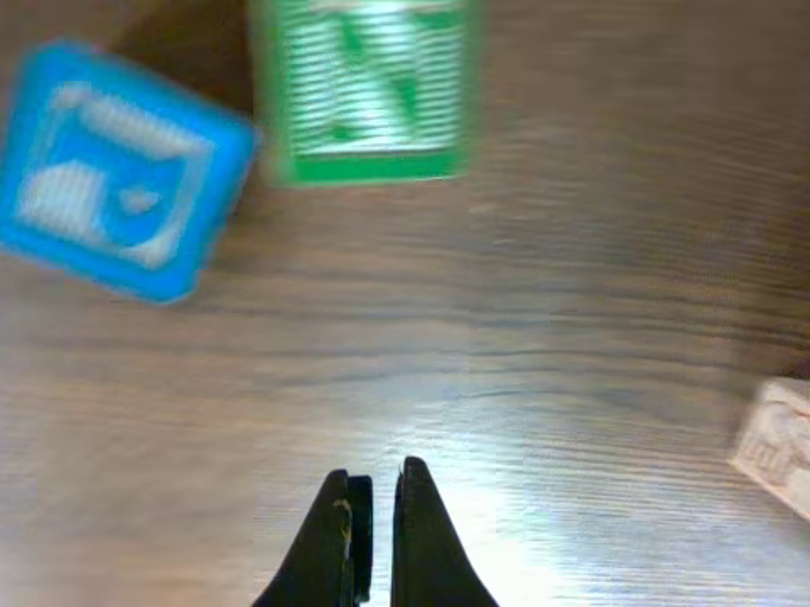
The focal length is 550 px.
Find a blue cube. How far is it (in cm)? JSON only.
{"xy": [127, 159], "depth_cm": 8.0}
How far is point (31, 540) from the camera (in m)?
0.131
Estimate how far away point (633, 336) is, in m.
0.146
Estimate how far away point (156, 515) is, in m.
0.135
